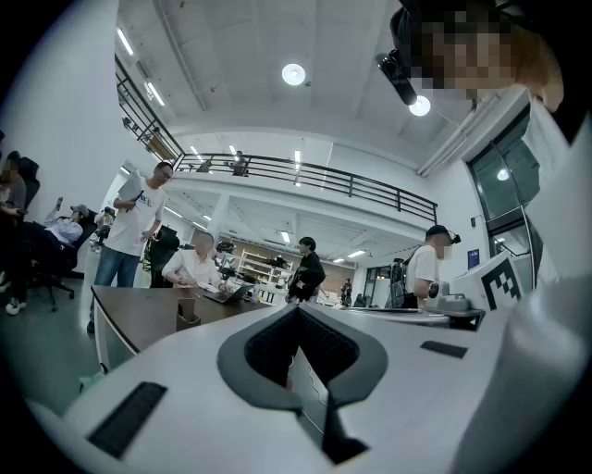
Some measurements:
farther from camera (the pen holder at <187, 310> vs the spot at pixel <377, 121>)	The spot at pixel <377, 121>.
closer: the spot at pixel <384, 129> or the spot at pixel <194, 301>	The spot at pixel <194, 301>.
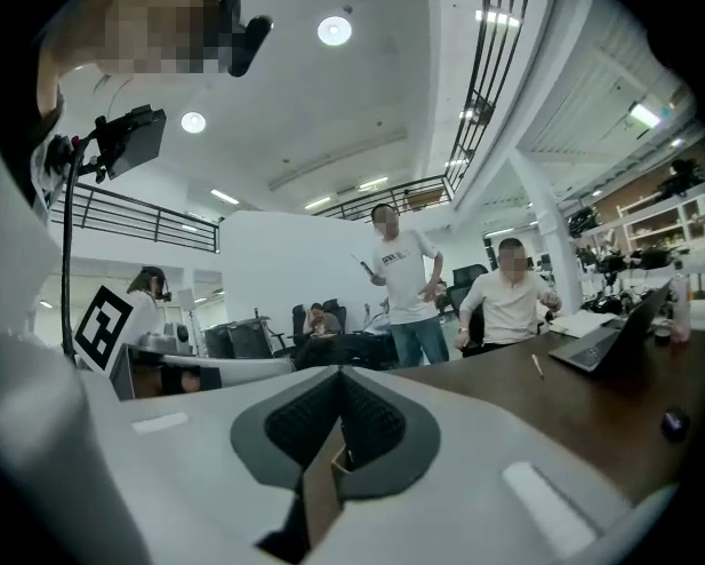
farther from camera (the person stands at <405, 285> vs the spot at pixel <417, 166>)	The spot at pixel <417, 166>.
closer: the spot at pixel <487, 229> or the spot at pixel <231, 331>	The spot at pixel <231, 331>.
